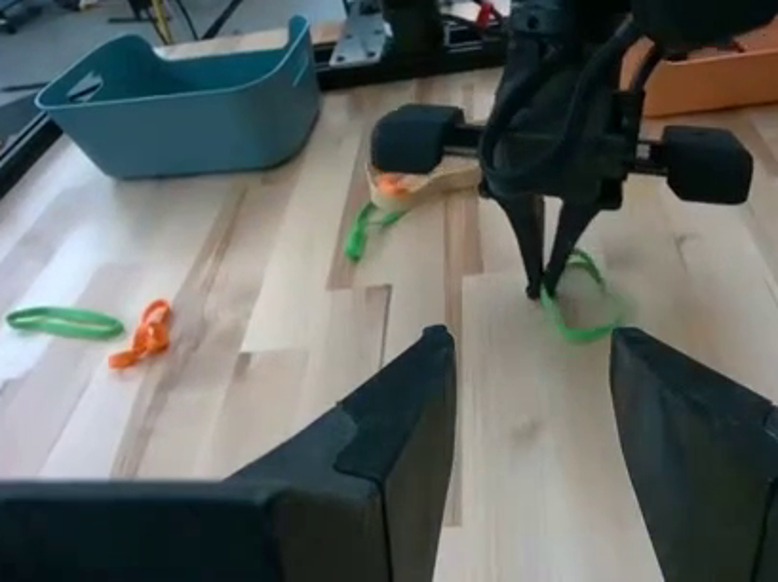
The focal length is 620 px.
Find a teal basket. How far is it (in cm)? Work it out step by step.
Position in the image: (210, 115)
Edges: (52, 118), (318, 88)
Apparent size = sqrt((318 - 52)^2 + (118 - 88)^2) = 268 px
True size: about 20.2 cm
Depth = focal length * true size / apparent size = 620 * 20.2 / 268 = 46.7 cm
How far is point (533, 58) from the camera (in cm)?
27.7
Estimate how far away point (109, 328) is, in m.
0.385
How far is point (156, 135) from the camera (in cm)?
47.4
